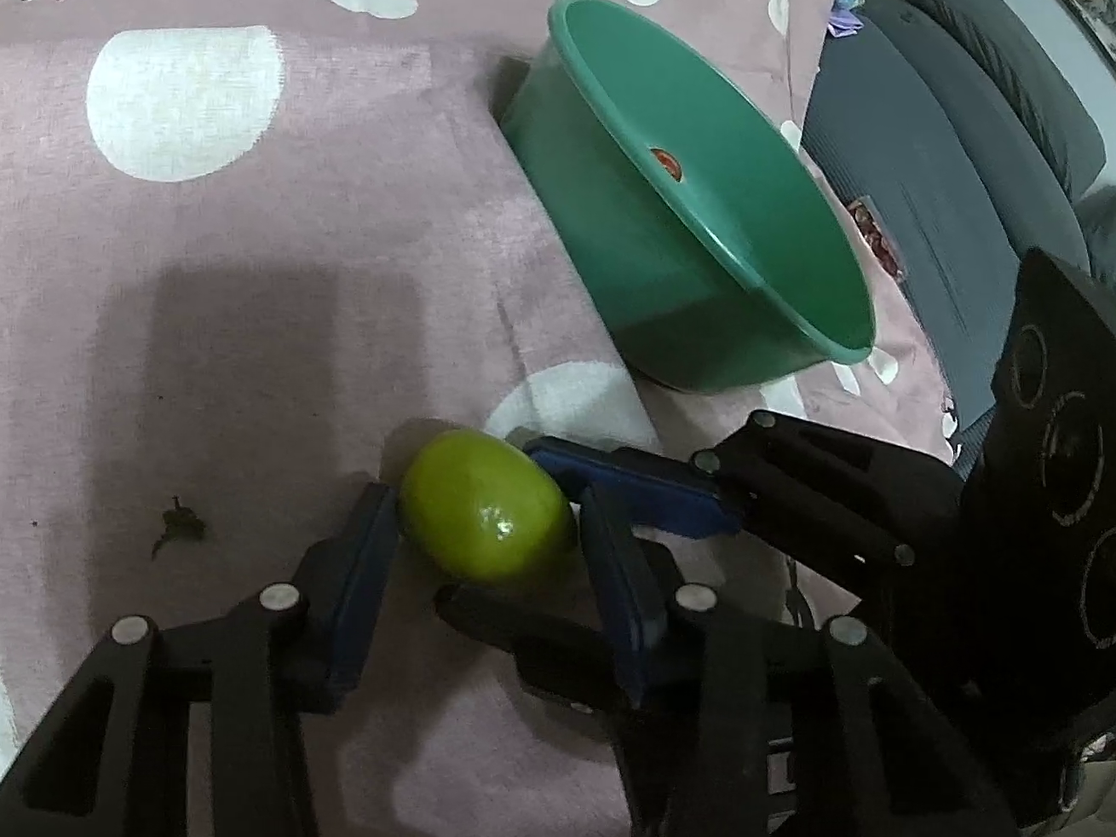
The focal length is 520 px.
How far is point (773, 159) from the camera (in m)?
0.27
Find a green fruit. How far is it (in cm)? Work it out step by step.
Position in the image: (487, 505)
Edges: (418, 452), (552, 576)
Apparent size = √((552 − 418)² + (576 − 452)²) = 183 px
Real size ≈ 4.1 cm
Distance from the camera = focal length × real size / apparent size = 520 × 4.1 / 183 = 11.7 cm
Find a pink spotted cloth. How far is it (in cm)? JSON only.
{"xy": [70, 288], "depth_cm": 10.3}
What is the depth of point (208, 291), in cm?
12.4
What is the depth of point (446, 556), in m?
0.11
